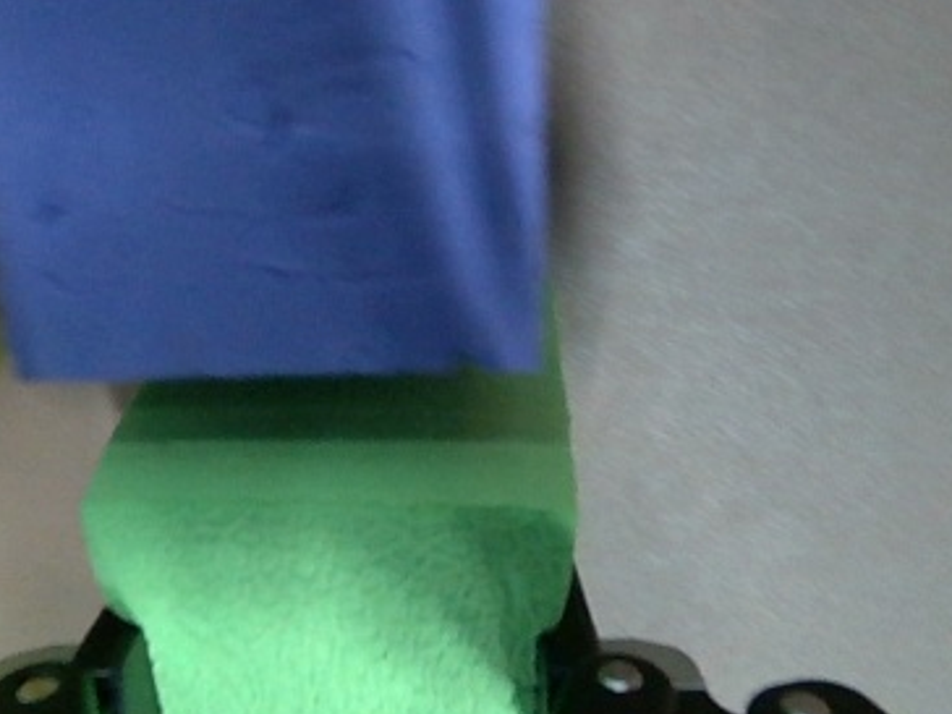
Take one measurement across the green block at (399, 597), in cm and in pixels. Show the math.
Physical size ≈ 5.6 cm
Endpoints: (146, 638), (574, 569)
Size in pixels = √((574 − 146)² + (638 − 569)²) = 434 px
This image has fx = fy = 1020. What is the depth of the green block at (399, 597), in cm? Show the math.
Depth = focal length × physical size ÷ size in pixels = 1020 × 5.6 ÷ 434 = 13.2 cm
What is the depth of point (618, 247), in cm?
17.5
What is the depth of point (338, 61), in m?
0.104
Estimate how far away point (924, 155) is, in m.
0.169
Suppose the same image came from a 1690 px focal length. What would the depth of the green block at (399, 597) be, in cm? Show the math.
Depth = focal length × physical size ÷ size in pixels = 1690 × 5.6 ÷ 434 = 21.8 cm
